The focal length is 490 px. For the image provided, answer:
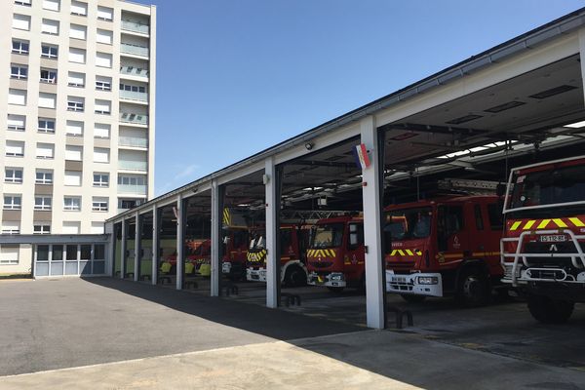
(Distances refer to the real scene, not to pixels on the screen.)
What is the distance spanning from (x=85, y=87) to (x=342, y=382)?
50.1m

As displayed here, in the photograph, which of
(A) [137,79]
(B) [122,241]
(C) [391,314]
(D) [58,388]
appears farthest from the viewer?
(A) [137,79]

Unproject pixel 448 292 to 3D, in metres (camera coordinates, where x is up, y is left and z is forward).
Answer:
(-2.26, -3.64, 11.31)

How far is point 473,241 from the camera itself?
11867mm

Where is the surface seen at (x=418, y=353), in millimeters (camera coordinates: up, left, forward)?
(-2328, -1855, 7145)

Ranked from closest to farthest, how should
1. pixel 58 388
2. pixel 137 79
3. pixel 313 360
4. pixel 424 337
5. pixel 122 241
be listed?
pixel 58 388, pixel 313 360, pixel 424 337, pixel 122 241, pixel 137 79

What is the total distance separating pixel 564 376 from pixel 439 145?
6.83 meters

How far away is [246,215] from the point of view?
2256 centimetres

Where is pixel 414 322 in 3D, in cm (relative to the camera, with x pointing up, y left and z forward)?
(-265, -255, 1012)

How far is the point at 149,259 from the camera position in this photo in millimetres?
33219

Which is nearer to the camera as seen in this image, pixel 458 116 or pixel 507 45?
pixel 507 45

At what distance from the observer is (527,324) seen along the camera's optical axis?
961 centimetres

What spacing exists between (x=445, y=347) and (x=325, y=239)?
8.53 m

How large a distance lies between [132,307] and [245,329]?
5.62 m

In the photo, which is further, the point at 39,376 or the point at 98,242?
the point at 98,242

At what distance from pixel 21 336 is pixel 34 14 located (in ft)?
157

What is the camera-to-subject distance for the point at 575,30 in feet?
19.3

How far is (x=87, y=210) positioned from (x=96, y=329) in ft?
131

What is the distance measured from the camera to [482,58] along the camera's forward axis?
22.9 ft

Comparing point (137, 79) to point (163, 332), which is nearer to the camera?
point (163, 332)

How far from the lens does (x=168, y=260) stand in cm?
3200

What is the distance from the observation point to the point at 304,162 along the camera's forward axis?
13500mm

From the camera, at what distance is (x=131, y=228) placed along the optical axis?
36.1 m
